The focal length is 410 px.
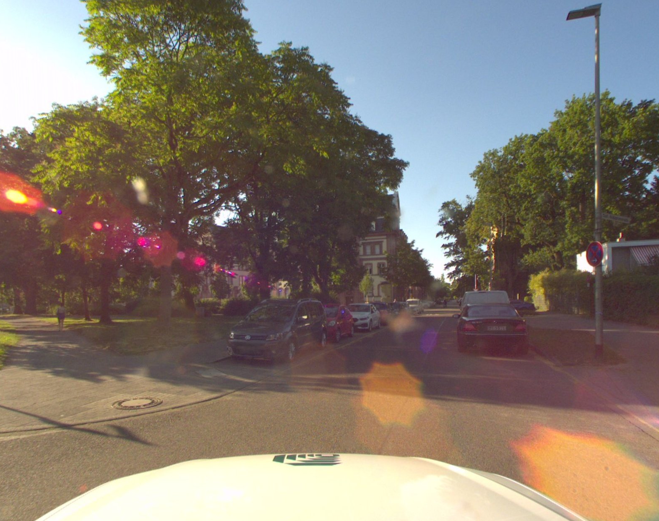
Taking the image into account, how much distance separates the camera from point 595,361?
380 inches

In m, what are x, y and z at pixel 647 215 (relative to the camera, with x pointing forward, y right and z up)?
(45.21, 32.52, 4.28)

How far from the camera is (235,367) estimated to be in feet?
31.3

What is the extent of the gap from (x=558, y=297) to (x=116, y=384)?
4026 cm

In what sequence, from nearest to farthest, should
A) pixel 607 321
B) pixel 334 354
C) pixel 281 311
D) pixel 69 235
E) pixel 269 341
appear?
pixel 269 341
pixel 334 354
pixel 281 311
pixel 69 235
pixel 607 321

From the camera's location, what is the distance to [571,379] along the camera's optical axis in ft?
26.0

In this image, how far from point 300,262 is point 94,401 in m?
24.3

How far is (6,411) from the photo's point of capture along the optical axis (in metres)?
5.86

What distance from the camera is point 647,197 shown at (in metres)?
47.9

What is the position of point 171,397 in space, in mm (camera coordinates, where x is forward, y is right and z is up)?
(6718, -2786, -2362)

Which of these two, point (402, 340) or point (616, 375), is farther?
point (402, 340)

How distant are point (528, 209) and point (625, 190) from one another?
9.73 metres

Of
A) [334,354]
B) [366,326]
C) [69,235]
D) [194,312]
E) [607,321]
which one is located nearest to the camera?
[334,354]

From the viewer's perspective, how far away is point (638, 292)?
2117 centimetres

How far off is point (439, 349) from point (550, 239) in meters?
44.5

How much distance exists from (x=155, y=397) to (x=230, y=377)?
6.48 feet

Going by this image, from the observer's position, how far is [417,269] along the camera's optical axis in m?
46.2

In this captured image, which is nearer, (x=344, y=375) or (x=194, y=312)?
(x=344, y=375)

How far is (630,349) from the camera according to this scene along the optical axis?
39.2 ft

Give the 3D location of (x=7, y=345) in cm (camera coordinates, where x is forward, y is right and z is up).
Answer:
(1472, -1259, -326)

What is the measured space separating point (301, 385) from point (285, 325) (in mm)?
3251

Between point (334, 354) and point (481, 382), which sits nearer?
point (481, 382)

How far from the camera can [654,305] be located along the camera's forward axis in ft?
63.5
